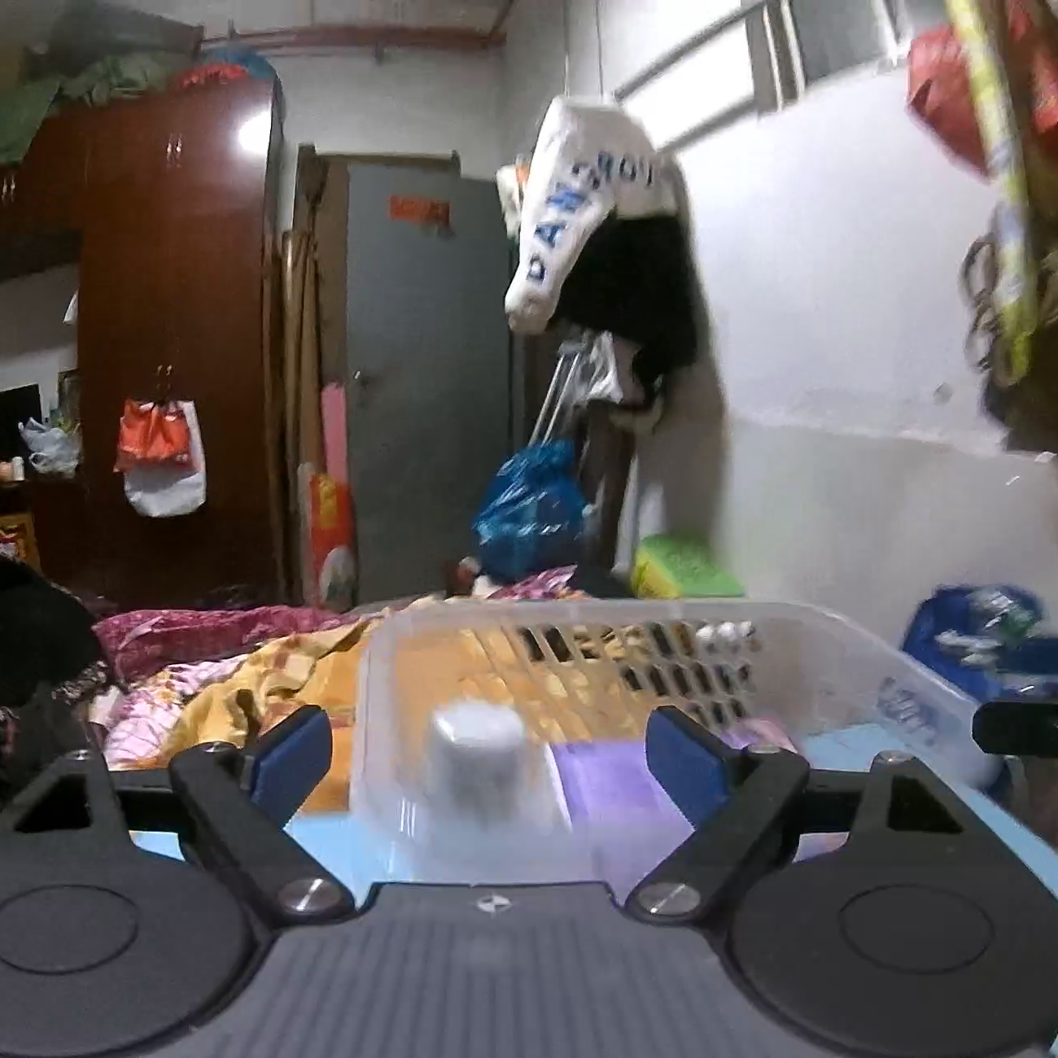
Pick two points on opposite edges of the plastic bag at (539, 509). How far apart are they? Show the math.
Real size ~ 31.3 cm
Endpoints: (474, 524), (584, 499)
Apparent size = sqrt((584 - 474)**2 + (524 - 499)**2) = 113 px
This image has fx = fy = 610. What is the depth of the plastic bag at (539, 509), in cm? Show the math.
Depth = focal length * real size / apparent size = 610 * 31.3 / 113 = 169.0 cm
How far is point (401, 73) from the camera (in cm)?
218.3
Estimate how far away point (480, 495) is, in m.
2.741
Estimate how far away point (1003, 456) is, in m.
0.596
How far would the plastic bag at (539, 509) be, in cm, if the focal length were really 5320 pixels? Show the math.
Depth = focal length * real size / apparent size = 5320 * 31.3 / 113 = 1473.6 cm
